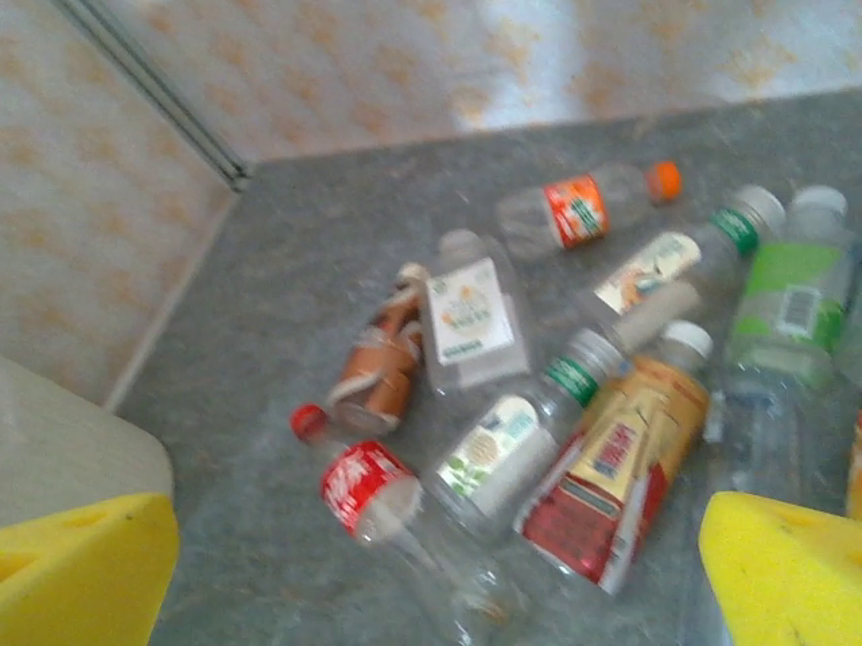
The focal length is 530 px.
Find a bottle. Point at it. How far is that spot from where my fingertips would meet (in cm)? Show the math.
Where the fingertips would meet: at (438, 516), depth ≈ 9.3 cm
Bottle: at (548, 218), depth ≈ 44.7 cm
Forward = object depth - fingertip depth = 44.7 - 9.3 = 35.4 cm
Right of the fingertips ≈ 9.5 cm
Down from the fingertips ≈ -12.0 cm
Distance = √(forward² + right² + down²) = √(35.4² + 9.5² + (-12.0)²) = 38.6 cm
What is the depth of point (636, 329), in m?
0.37
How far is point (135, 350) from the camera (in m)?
0.74
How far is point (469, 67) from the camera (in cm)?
56.1
